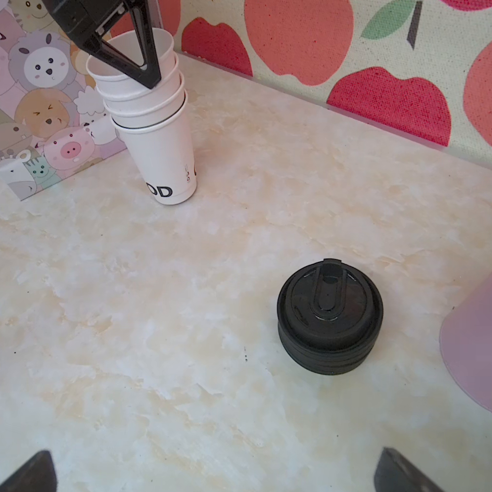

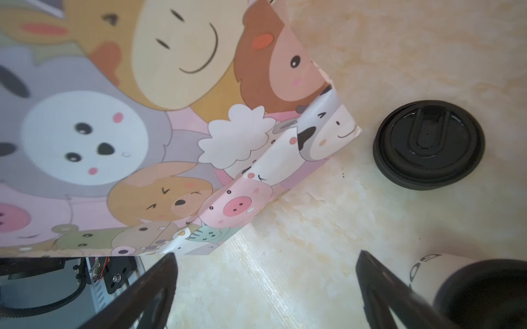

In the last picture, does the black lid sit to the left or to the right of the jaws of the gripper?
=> right
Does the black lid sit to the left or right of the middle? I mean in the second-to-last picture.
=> right
